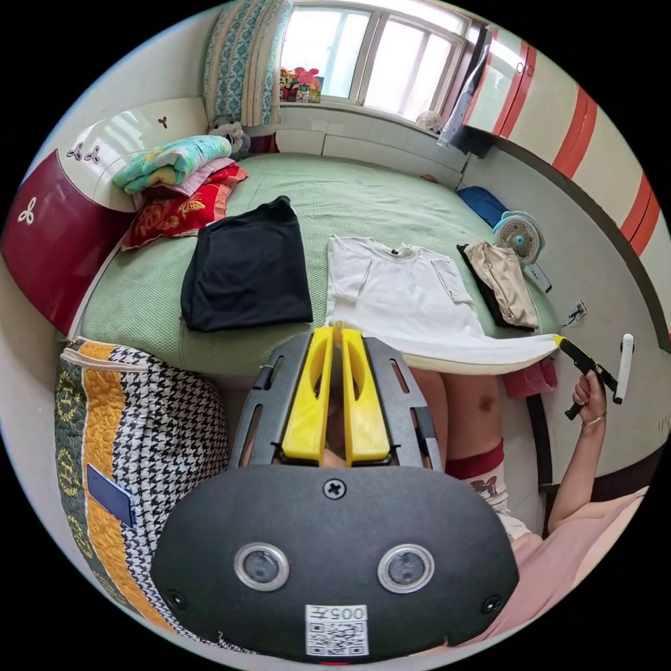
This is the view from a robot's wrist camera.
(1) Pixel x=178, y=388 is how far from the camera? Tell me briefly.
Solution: That's 40.6 cm.
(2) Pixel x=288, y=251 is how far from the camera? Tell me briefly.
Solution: That's 47.5 cm.
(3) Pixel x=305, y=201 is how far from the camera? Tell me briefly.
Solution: That's 71.2 cm.
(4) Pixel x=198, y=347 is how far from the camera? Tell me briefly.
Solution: That's 38.0 cm.
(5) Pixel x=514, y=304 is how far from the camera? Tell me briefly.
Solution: That's 50.9 cm.
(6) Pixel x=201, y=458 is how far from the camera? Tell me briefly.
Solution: That's 42.5 cm.
